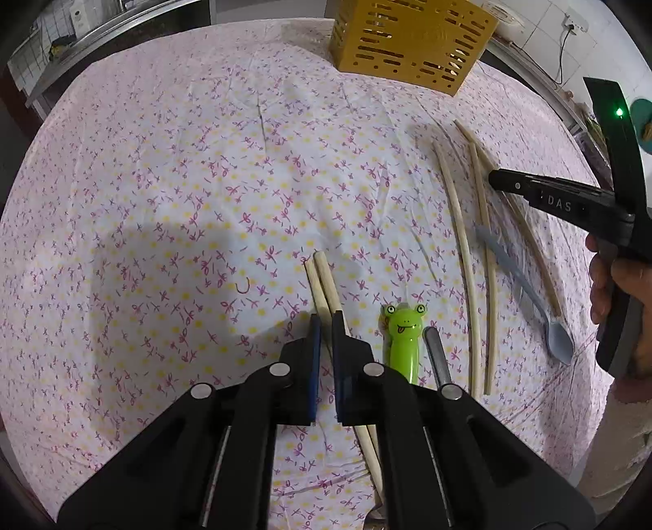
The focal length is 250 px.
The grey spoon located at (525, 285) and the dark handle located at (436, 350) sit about 104 millimetres from each other.
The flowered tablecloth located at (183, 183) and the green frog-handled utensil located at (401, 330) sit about 156 millimetres from each other.
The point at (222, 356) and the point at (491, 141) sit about 315 millimetres from each other.
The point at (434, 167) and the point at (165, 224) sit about 196 millimetres from each other.
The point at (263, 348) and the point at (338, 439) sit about 64 millimetres from each other.
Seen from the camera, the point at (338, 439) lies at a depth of 109 millimetres.
